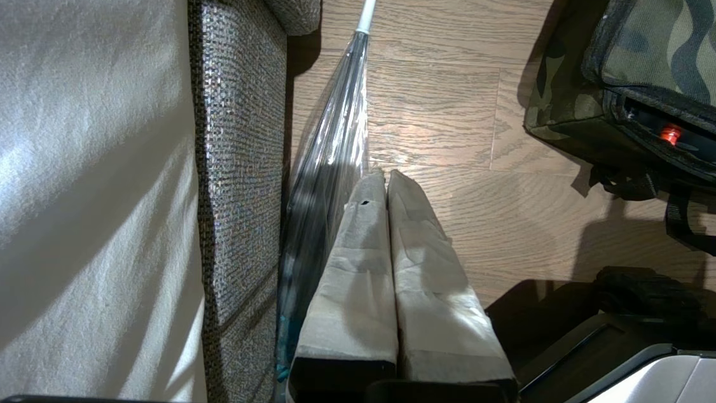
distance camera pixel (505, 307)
roughly 57.8 cm
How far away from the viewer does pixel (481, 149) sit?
roughly 55.4 cm
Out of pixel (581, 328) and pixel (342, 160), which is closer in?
pixel (581, 328)
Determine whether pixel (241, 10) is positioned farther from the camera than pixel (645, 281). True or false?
false
